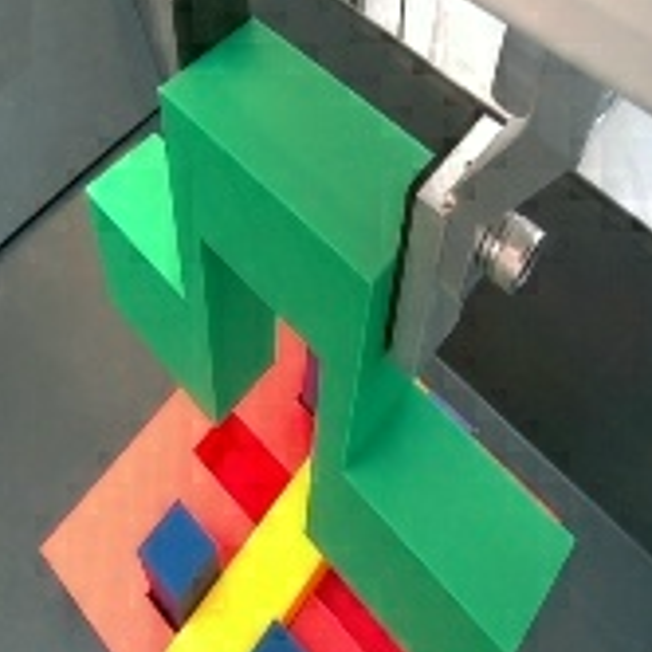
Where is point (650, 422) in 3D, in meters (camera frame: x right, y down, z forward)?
(0.209, 0.047, 0.411)

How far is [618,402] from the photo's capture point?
42.0 cm

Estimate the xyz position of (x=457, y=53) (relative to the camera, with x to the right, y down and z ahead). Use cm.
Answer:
(11.4, -17.9, 55.4)

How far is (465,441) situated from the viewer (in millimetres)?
170

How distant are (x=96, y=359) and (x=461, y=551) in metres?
0.385

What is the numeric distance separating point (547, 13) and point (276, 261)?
7.7 cm

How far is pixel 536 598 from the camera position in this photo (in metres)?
0.152

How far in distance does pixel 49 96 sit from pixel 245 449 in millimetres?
308

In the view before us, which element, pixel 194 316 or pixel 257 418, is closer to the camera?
pixel 194 316

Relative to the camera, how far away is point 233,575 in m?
0.332

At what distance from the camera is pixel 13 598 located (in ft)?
1.279

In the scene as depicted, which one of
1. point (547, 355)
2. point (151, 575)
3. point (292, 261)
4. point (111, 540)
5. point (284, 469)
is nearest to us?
point (292, 261)

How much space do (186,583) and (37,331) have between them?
26.0 centimetres

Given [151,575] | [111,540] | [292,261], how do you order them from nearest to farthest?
[292,261] < [151,575] < [111,540]

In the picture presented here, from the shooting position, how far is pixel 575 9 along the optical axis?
6.9 centimetres

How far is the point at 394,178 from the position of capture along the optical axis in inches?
5.19

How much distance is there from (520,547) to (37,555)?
358mm

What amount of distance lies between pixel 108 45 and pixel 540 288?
1.361 feet

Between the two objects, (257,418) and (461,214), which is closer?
(461,214)

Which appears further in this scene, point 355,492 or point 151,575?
point 151,575

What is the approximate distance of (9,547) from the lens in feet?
1.325

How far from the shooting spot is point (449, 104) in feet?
1.392

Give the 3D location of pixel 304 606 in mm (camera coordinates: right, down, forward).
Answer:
(-13, 124, 357)
